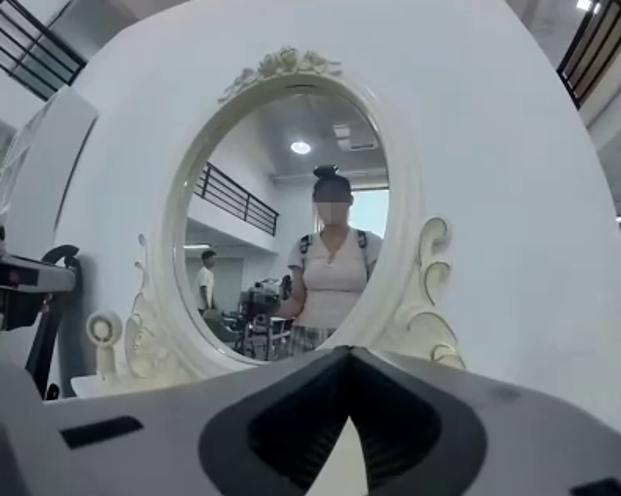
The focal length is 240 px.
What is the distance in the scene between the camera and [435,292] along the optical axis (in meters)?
0.283

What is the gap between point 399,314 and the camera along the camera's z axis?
0.291 m

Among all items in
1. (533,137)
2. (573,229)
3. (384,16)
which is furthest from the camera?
(384,16)

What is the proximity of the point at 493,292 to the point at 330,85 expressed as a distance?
1.585 feet

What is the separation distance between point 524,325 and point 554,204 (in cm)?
21.0

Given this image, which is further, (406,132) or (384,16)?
(384,16)

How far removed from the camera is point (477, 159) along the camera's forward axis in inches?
12.25

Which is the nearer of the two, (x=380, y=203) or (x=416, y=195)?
(x=416, y=195)

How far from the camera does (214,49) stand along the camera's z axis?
0.632 metres

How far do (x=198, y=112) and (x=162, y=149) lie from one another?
0.135 meters

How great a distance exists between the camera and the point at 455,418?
49mm

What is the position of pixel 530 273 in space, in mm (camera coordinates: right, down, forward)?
(320, 43, 257)

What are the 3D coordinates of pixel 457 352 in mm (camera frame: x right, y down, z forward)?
(184, 139, 255)

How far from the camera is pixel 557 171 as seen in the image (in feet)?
0.874

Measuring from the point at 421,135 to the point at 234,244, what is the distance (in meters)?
0.397

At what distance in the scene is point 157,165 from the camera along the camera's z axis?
0.551 meters

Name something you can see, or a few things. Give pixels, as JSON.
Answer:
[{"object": "mirror", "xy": [300, 218]}]

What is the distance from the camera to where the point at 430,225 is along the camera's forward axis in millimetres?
296
